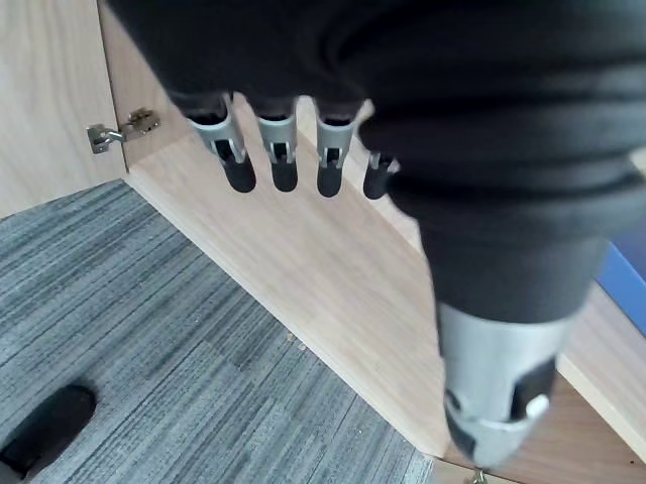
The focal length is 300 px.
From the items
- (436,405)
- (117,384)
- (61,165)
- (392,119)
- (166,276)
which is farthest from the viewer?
(436,405)

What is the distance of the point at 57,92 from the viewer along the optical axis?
319 millimetres

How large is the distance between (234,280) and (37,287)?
0.970 feet

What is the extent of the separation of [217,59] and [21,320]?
599 mm

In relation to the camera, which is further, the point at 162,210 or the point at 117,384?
the point at 162,210

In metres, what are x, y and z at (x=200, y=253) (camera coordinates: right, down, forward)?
(-0.255, 0.006, 0.596)

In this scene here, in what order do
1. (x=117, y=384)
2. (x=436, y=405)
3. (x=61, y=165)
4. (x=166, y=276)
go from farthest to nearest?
(x=436, y=405) > (x=166, y=276) > (x=117, y=384) > (x=61, y=165)

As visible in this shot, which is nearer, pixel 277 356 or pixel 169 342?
pixel 169 342

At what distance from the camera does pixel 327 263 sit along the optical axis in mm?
631

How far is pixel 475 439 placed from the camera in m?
0.06

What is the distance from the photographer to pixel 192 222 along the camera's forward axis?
54.2cm

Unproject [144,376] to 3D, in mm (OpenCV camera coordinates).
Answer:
(-301, 205, 494)

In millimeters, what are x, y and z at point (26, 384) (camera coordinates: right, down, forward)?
(-433, 192, 428)

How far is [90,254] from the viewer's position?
0.51 meters

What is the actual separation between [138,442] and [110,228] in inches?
13.95

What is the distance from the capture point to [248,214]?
0.59 meters

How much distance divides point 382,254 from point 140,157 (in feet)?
1.65

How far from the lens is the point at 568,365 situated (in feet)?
0.91

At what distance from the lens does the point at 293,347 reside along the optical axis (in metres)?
0.62

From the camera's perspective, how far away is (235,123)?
0.12m

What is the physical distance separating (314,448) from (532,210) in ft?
2.15

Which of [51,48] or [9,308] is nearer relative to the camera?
[51,48]

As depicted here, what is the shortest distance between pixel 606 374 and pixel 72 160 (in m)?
0.68
